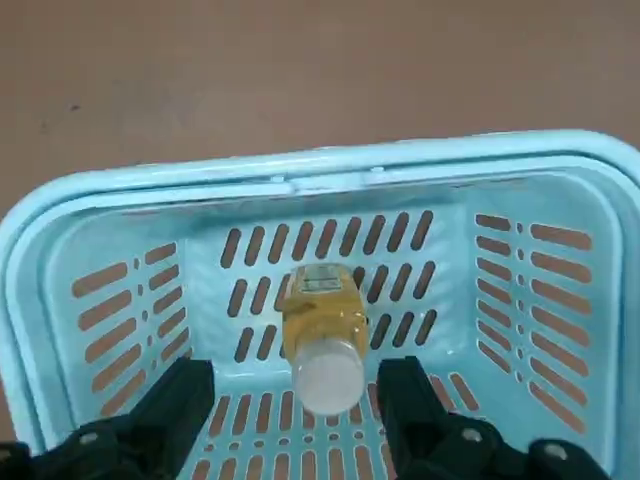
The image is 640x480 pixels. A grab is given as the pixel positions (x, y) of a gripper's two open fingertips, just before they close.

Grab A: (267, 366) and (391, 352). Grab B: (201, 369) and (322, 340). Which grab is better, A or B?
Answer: A

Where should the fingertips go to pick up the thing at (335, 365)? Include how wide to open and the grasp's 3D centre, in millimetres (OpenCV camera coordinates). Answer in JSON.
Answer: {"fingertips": [[275, 350], [381, 345]], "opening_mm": 63, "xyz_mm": [3, 62, 231]}

